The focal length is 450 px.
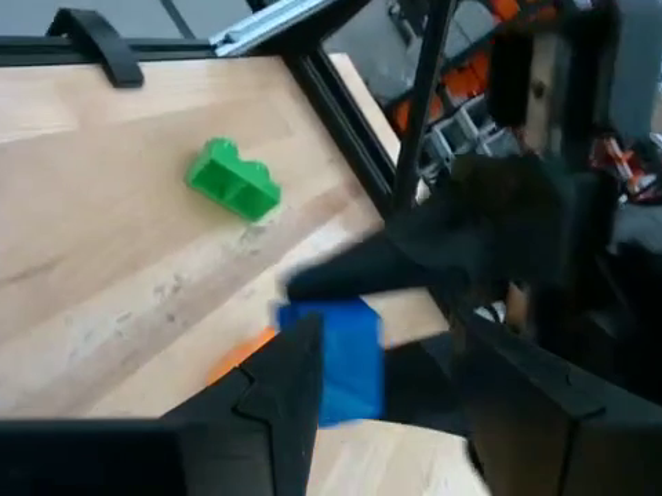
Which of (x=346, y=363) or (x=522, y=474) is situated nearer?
(x=522, y=474)

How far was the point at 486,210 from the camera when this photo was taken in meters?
0.136

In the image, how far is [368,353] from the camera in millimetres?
119

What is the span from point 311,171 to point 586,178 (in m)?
0.358

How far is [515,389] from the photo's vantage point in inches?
2.83

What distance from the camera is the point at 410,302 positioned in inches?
19.90

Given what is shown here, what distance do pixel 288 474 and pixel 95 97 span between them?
1.001ft

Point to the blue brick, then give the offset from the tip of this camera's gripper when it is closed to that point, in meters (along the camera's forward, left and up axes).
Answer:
[338, 357], offset (0.008, 0.011, -0.009)

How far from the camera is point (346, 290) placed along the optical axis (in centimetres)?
12.3

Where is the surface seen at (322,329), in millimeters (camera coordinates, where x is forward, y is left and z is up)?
(96, 2, -18)

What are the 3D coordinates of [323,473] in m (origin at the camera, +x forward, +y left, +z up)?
(0.310, 0.005, -0.157)

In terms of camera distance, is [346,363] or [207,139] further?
[207,139]

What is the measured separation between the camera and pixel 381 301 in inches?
18.15

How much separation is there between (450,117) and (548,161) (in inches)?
84.64

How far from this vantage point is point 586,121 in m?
0.126

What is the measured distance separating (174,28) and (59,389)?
72.04 inches

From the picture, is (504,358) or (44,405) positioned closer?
(504,358)

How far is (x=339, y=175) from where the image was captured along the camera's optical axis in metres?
0.505
